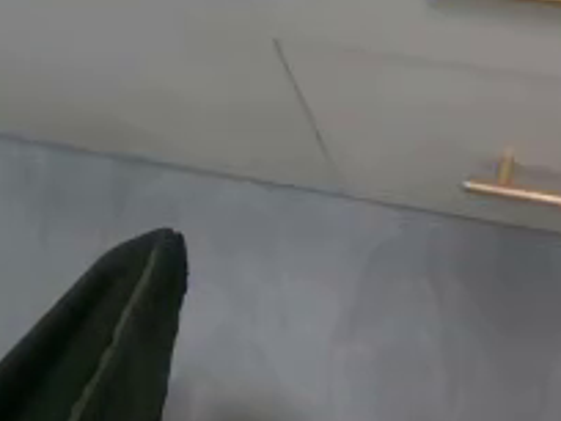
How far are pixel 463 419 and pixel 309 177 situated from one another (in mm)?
256

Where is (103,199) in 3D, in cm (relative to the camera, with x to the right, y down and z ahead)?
(-17.9, -1.0, 100.3)

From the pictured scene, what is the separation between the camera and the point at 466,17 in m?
0.514

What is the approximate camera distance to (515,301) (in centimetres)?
81.5

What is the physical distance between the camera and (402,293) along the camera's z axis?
0.856 metres

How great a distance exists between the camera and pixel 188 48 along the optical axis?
0.671m

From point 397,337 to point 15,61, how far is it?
40.1 cm

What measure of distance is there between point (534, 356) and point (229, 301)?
306 millimetres

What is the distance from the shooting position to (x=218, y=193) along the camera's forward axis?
968mm

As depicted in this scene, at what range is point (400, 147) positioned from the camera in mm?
686

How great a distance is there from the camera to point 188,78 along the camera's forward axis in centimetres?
71.7

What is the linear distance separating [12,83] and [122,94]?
0.387 feet

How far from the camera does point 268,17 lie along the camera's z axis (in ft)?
1.955

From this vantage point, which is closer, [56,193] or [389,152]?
[389,152]

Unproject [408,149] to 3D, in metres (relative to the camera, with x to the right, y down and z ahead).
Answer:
(0.098, -0.046, 0.687)

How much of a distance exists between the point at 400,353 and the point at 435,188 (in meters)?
0.187

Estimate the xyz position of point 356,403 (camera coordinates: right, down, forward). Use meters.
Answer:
(0.070, 0.179, 0.831)

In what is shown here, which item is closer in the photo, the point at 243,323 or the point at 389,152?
the point at 389,152

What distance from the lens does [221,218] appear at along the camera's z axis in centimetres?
95.2

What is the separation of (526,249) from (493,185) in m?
0.189
